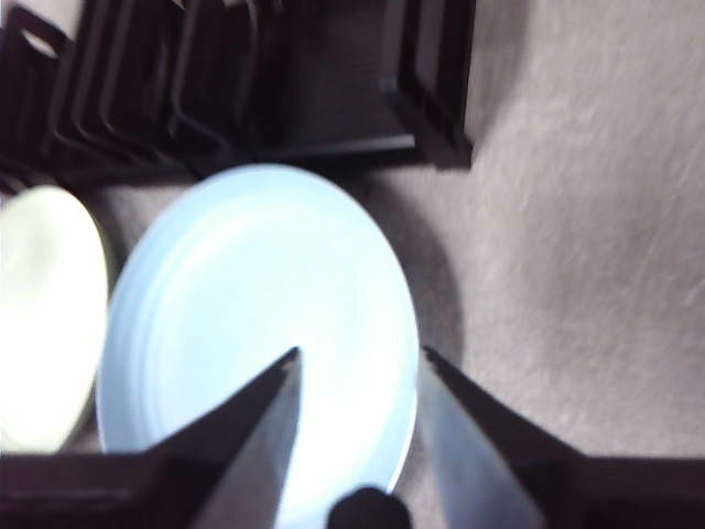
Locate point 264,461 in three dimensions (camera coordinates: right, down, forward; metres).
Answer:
(-0.018, 0.038, 0.095)

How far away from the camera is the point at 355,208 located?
0.232 m

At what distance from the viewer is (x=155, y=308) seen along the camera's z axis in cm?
30.6

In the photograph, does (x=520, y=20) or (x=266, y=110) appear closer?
(x=520, y=20)

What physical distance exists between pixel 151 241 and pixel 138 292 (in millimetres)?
32

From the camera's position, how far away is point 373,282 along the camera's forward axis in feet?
0.800

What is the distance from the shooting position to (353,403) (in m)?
0.239

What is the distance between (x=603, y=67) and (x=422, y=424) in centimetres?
17.3

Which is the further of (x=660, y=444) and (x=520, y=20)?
(x=520, y=20)

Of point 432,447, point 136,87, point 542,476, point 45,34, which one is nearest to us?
point 542,476

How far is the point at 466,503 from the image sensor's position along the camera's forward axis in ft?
0.309

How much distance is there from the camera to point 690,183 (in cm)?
18.7

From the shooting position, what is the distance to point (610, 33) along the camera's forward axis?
0.694 feet

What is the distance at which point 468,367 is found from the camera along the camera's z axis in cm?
21.5

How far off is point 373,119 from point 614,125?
0.112 m

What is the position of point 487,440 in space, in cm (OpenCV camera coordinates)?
(2.1, 3.0, 8.5)

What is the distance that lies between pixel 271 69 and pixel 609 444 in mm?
252

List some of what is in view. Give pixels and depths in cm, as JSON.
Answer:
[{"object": "rack", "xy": [253, 87], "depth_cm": 27.7}, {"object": "blue plate", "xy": [253, 298], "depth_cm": 28.1}]
